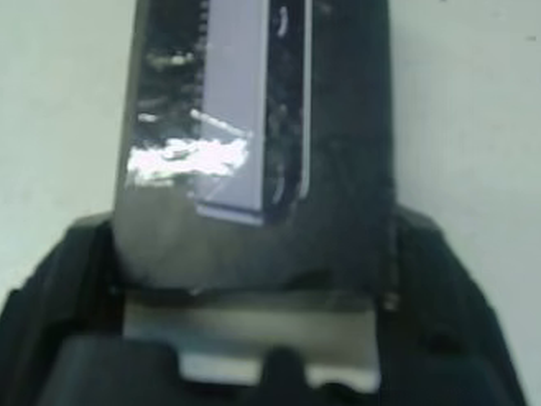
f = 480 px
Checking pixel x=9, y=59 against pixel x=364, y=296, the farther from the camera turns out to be pixel x=9, y=59.
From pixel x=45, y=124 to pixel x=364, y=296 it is 9.5 centimeters.
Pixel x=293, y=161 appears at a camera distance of 9.5 centimeters.
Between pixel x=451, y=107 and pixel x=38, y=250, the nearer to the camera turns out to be pixel x=38, y=250.
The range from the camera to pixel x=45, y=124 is 12.8 centimeters.
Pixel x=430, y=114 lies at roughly 13.8 centimeters from the camera.
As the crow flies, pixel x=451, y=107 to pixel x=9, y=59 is 12.4 centimeters.
